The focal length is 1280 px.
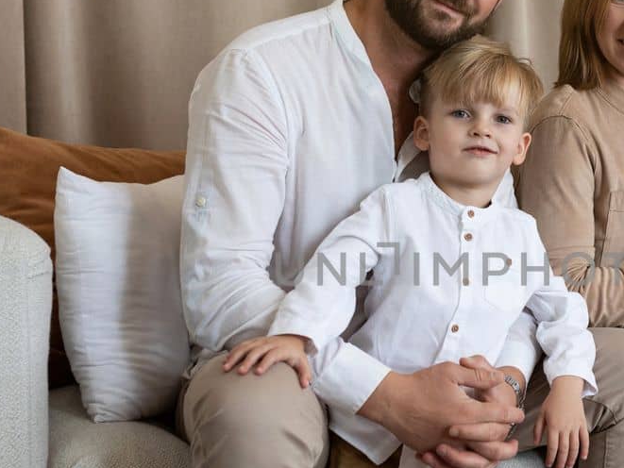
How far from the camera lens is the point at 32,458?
1452 millimetres

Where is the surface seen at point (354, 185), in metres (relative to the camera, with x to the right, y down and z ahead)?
(0.06, -0.07, 1.75)

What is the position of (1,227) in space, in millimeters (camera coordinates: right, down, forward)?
(-337, -6, 1465)

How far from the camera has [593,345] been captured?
1607 mm

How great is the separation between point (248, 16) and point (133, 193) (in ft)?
2.39

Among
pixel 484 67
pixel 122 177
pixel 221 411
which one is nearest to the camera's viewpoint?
pixel 221 411

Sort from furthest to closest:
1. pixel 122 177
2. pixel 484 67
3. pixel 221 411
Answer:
1. pixel 122 177
2. pixel 484 67
3. pixel 221 411

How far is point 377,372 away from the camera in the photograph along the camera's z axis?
150 centimetres

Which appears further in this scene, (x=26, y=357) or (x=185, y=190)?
(x=185, y=190)

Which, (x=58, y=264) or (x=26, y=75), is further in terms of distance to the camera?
(x=26, y=75)

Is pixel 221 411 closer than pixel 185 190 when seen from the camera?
Yes

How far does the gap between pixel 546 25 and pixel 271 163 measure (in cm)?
121

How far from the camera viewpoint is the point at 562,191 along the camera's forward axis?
6.03 feet

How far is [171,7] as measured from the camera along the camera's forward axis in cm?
238

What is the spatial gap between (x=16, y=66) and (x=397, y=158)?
0.71 m

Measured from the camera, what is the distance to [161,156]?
203 cm

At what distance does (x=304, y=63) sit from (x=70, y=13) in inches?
26.8

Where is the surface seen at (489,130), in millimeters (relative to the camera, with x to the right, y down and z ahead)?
(230, -135, 1650)

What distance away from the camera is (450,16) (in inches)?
70.4

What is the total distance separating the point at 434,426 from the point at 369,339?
0.19m

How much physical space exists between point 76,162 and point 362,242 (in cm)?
54

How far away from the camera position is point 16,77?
217cm

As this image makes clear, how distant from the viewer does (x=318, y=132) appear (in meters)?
1.74
